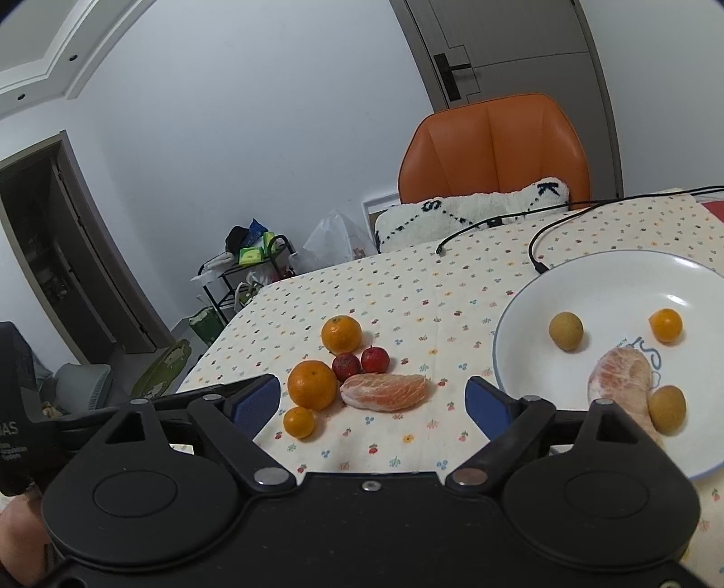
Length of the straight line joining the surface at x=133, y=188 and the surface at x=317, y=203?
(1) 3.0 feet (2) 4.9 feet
(2) 4.9 feet

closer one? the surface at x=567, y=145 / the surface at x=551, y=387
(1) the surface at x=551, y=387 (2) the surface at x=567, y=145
(1) the surface at x=551, y=387

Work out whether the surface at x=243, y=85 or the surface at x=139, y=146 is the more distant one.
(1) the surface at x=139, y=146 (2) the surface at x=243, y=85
(1) the surface at x=139, y=146

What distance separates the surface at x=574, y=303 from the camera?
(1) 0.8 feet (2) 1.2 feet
(1) 0.8 feet

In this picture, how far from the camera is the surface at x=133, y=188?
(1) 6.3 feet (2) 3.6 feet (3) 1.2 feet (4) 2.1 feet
(1) 6.3 feet

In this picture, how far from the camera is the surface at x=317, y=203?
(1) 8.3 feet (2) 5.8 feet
(2) 5.8 feet

